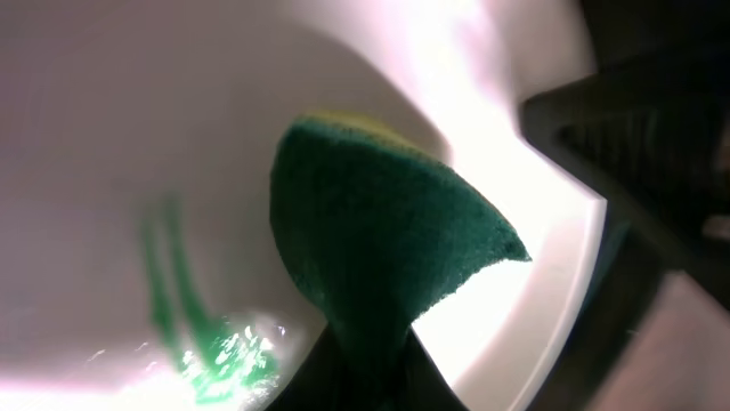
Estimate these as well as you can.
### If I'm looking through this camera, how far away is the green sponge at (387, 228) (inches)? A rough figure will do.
3 inches

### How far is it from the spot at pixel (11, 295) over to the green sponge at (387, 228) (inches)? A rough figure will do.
3 inches

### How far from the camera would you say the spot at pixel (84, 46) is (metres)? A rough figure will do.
0.08 metres

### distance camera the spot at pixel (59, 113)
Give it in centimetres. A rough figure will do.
8 centimetres

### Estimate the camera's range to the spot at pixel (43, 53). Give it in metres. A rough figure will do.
0.07 metres

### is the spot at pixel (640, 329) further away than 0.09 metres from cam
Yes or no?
yes

